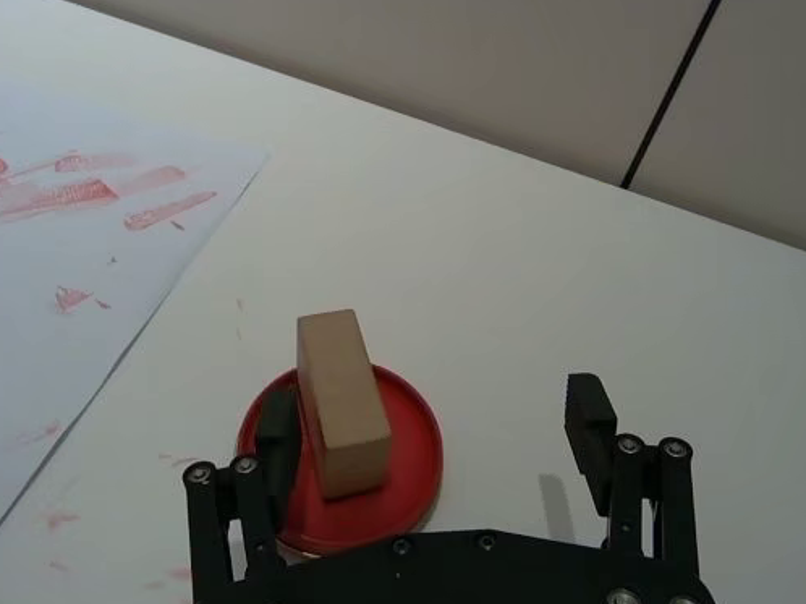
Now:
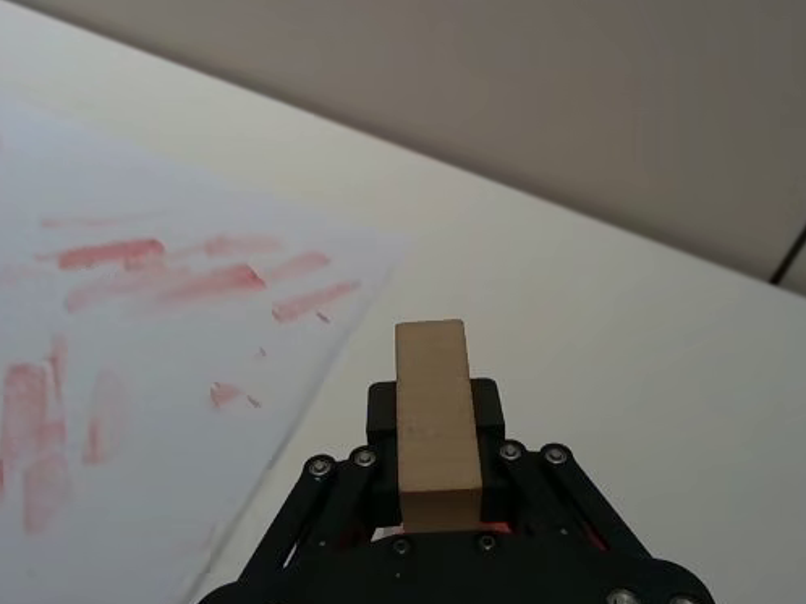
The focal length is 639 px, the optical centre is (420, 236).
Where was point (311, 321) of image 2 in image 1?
[165, 229]
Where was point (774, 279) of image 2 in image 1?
[624, 183]
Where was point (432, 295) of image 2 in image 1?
[291, 203]
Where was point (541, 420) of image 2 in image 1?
[393, 310]
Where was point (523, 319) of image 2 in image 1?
[380, 222]
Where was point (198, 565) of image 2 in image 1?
[42, 456]
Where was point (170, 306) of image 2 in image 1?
[14, 220]
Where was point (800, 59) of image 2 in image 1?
out of view
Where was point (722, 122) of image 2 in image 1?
[567, 31]
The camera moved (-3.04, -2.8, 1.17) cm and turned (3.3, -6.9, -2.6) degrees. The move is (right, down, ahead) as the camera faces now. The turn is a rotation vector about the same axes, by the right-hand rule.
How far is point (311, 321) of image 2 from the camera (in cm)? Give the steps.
Match in image 1: (165, 229)
Lens distortion: small
Without the rotation = (165, 229) rotated by (-3.3, 6.9, 2.6) degrees = (250, 256)
Disparity in y = 256 - 321 = -65 px
Pixels from centre = 256 - 236 = 20 px
Depth = (focal length · move down - pixels from centre · move ahead) / disparity = (639 · (-2.8) - 20 · 1.17) / (-65) = (-1789.2 - 23.4) / (-65) = -1812.6 / (-65) = 27.9 cm
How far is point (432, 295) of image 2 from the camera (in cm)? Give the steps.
Match in image 1: (291, 203)
Lens distortion: small
Without the rotation = (291, 203) rotated by (-3.3, 6.9, 2.6) degrees = (370, 236)
Disparity in x = 370 - 432 = -62 px
Pixels from centre = 370 - 420 = -50 px
Depth = (focal length · move right - pixels from centre · move ahead) / disparity = (639 · (-3.04) - (-50) · 1.17) / (-62) = (-1942.56 - (-58.5)) / (-62) = -1884.06 / (-62) = 30.4 cm
